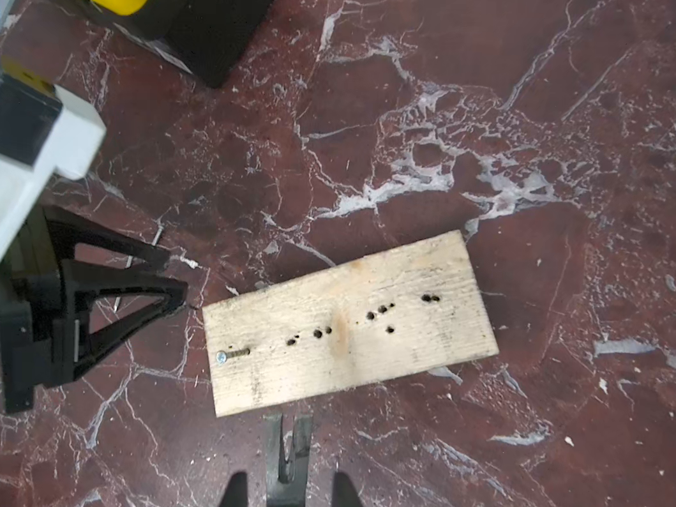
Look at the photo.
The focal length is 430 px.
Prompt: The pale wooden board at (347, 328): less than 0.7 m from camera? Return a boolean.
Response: True

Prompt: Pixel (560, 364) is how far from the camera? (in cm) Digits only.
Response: 31.2

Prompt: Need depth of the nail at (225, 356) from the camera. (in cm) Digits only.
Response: 32.0

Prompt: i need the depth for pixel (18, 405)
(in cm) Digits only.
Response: 19.4

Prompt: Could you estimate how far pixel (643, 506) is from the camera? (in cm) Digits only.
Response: 28.7

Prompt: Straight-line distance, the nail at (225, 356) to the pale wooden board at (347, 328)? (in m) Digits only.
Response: 0.096

